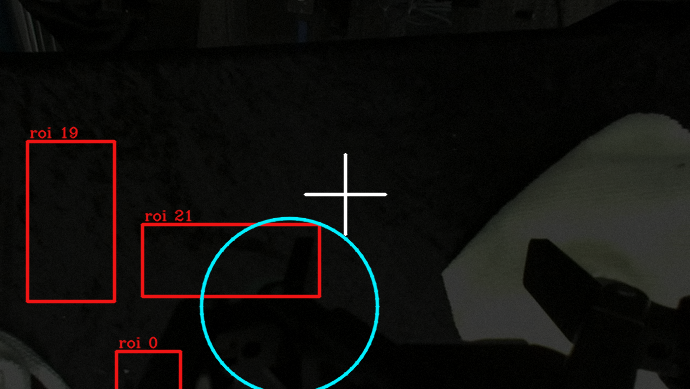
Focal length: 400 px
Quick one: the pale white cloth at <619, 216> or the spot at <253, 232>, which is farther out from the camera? spot at <253, 232>
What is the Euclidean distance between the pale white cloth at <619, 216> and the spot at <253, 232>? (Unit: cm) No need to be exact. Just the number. 22
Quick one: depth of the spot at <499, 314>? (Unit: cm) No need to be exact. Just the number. 22
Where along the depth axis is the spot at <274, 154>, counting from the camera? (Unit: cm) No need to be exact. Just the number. 26
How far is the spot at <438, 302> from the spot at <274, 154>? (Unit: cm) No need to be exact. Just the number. 15
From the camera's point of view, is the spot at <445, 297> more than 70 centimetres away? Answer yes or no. no
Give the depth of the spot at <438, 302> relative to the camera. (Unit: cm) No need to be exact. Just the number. 28
